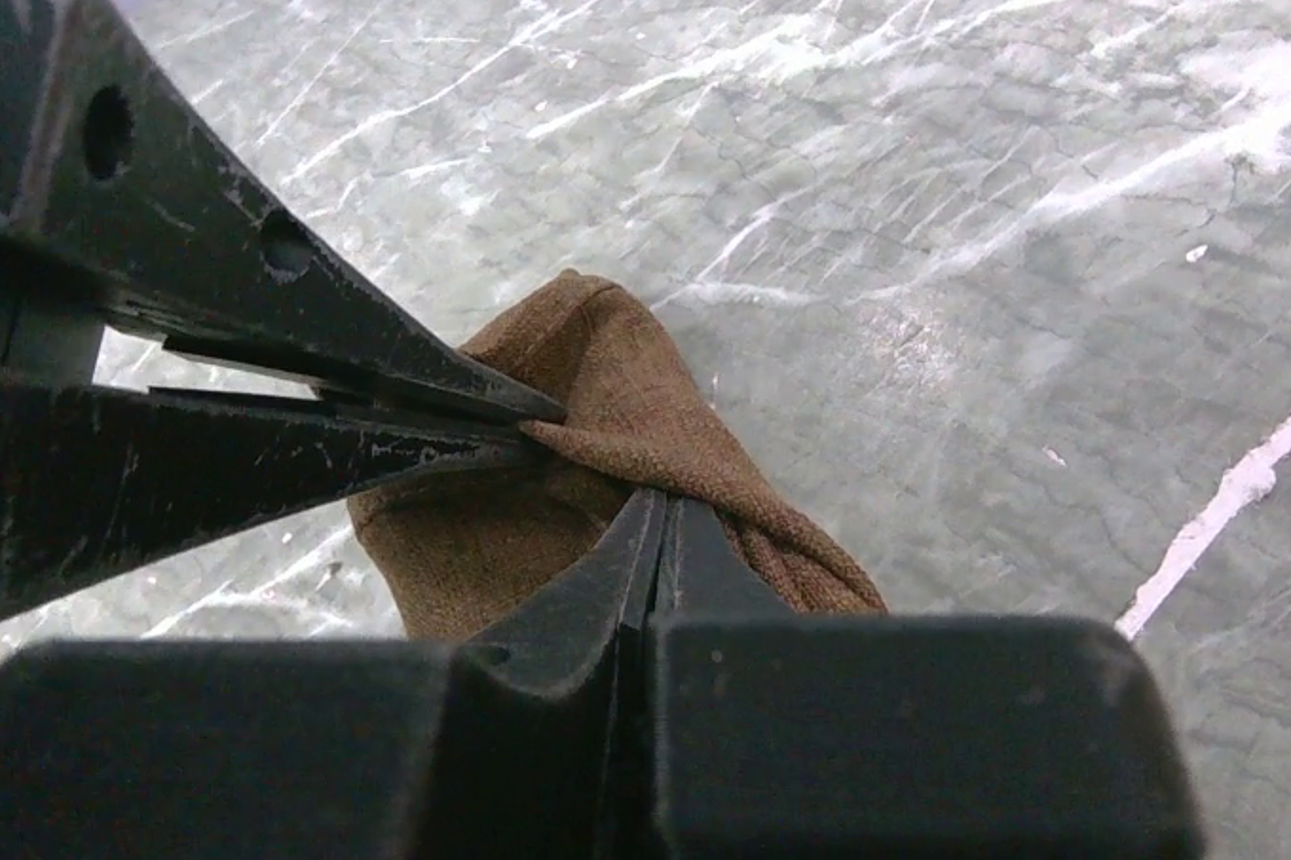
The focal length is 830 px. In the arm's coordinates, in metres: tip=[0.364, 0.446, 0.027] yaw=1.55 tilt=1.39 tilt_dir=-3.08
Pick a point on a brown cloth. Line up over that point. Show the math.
Brown cloth: pixel (466, 542)
Spot straight below the gripper: (676, 503)
Offset right in the picture ≈ -0.047 m
Offset up in the picture ≈ -0.001 m
Picture right, in the arm's axes = (cos(yaw), sin(yaw)) = (cos(1.55), sin(1.55)) = (0.021, 1.000)
Picture up, in the arm's axes = (-sin(yaw), cos(yaw)) = (-1.000, 0.021)
Move = offset right · picture right + offset up · picture up = -0.047 · (0.021, 1.000) + (-0.001) · (-1.000, 0.021) = (0.000, -0.047) m
Target = tip + move = (0.364, 0.446) + (0.000, -0.047) = (0.364, 0.399) m
Length of the move = √(0.000² + (-0.047)²) = 0.047 m
Lined up already (within 0.02 m)? 0.047 ≥ 0.02, so no
